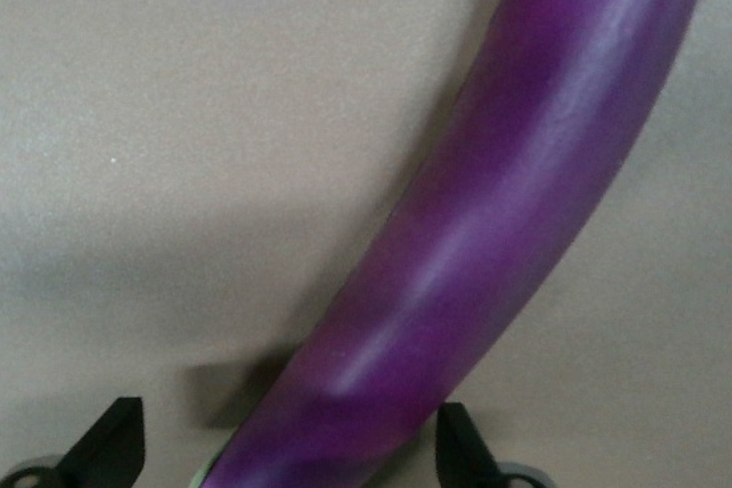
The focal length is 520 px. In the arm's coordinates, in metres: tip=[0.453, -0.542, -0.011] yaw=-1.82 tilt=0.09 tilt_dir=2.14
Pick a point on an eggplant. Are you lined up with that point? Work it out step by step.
Eggplant: pixel (571, 67)
Where the gripper would land: (290, 433)
Offset right in the picture: about 0.065 m
Offset up in the picture: about 0.103 m
Picture right, in the arm's axes = (cos(yaw), sin(yaw)) = (cos(-1.82), sin(-1.82)) = (-0.247, -0.969)
Picture up, in the arm's axes = (-sin(yaw), cos(yaw)) = (0.969, -0.247)
Move = offset right * picture right + offset up * picture up = 0.065 * (-0.247, -0.969) + 0.103 * (0.969, -0.247) = (0.084, -0.088) m
New position = tip + move = (0.453, -0.542) + (0.084, -0.088) = (0.537, -0.630) m
Length of the move = sqrt(0.084^2 + (-0.088)^2) = 0.122 m
Lined up (within 0.02 m)? 0.122 >= 0.02, so no
